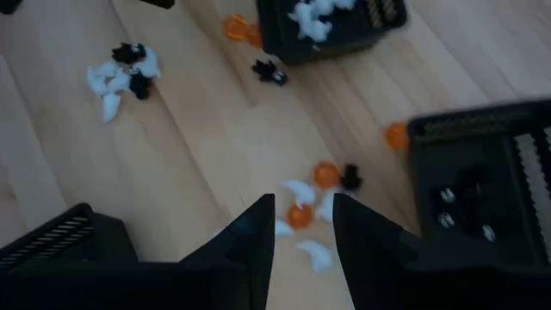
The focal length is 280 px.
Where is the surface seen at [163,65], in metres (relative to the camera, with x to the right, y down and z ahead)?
(-0.116, -0.093, 0.290)

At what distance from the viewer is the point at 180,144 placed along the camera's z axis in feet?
0.90

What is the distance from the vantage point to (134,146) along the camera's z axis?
0.28 metres

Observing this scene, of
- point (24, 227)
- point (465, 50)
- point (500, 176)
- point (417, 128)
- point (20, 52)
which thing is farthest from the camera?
point (20, 52)

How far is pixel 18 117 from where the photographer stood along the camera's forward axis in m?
0.30

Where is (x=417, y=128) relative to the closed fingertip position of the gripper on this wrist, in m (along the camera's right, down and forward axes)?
(0.094, -0.038, 0.099)

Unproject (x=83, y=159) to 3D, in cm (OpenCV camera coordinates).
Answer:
(-19.5, 0.4, 28.4)

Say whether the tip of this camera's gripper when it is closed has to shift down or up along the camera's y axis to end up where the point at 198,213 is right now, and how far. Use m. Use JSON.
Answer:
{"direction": "down", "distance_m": 0.035}

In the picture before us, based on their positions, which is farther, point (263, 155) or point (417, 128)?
point (263, 155)

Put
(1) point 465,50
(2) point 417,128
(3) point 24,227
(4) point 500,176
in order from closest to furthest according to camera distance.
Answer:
(2) point 417,128 → (4) point 500,176 → (1) point 465,50 → (3) point 24,227

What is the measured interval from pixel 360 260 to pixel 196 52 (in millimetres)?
269

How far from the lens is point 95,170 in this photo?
11.03 inches

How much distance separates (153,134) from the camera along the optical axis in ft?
0.92

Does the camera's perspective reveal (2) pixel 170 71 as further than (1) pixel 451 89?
Yes

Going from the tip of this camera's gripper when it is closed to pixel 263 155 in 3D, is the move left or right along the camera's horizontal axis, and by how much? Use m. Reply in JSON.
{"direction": "left", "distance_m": 0.022}

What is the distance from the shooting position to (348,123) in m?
0.26

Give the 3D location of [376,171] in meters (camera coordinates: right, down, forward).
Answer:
(0.089, 0.014, 0.249)

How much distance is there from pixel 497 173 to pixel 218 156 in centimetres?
24.3

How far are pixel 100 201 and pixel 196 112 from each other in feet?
0.42

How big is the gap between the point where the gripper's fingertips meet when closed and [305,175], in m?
0.15

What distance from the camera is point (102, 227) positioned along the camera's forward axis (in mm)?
228

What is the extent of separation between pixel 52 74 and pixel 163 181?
0.18 meters

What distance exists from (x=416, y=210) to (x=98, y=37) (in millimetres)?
365

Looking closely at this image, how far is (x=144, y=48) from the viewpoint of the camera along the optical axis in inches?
11.29

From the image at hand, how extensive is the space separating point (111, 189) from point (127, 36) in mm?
163

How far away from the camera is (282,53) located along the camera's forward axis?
23.2 centimetres

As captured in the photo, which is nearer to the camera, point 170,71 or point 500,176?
point 500,176
